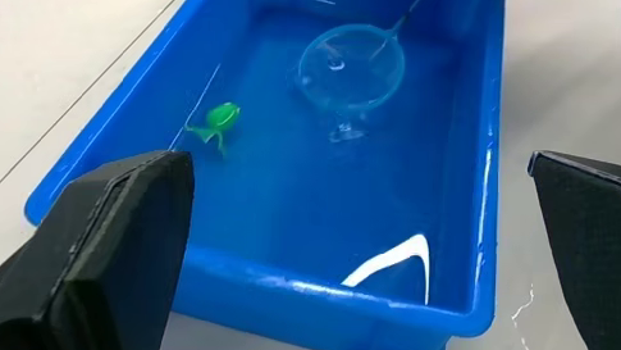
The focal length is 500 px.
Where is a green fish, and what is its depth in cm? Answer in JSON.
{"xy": [220, 118], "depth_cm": 30.6}
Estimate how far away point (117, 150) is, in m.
0.245
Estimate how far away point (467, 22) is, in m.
0.342
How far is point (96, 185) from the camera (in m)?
0.071
